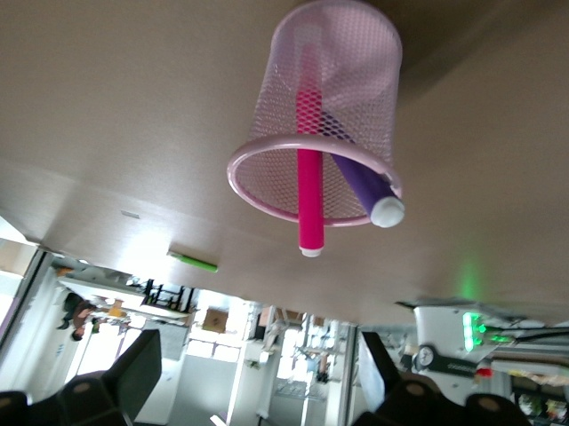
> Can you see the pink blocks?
No.
> Where in the image can you see the purple pen? Answer "None" if you can't see it.
(364, 180)
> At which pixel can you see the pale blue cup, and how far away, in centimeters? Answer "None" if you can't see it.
None
> Say whether the magenta pen at (308, 169) is left of the gripper. Answer "None" if you can't see it.
No.
